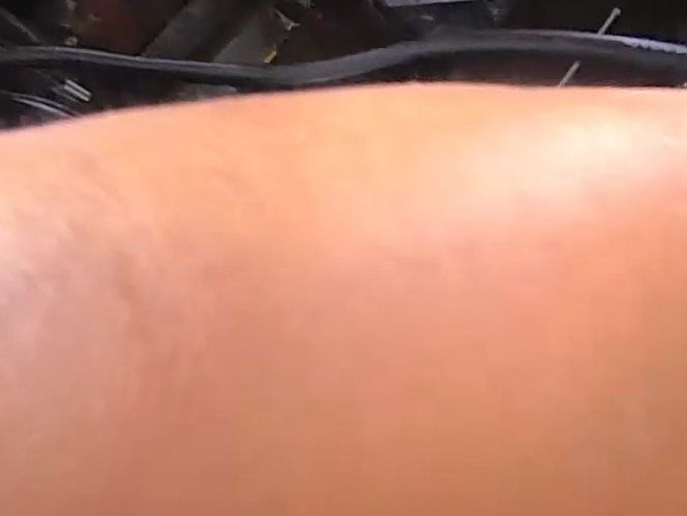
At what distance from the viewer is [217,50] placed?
1.704 ft

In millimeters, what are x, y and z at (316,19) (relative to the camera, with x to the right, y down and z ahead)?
(-22, -208, 498)

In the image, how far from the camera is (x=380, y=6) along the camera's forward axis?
1.608 ft

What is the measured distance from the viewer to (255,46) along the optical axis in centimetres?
51.1

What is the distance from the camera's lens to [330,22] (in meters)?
0.497

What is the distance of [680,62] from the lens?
5.81 inches

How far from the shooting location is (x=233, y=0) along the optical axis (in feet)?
1.708

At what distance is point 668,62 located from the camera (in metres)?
0.149

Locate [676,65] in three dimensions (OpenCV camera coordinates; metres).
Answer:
(0.089, -0.052, 0.149)

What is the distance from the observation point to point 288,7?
51.0cm

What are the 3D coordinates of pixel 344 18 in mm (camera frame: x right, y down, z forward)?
(1, -209, 495)

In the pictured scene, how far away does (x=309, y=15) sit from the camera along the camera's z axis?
1.640ft
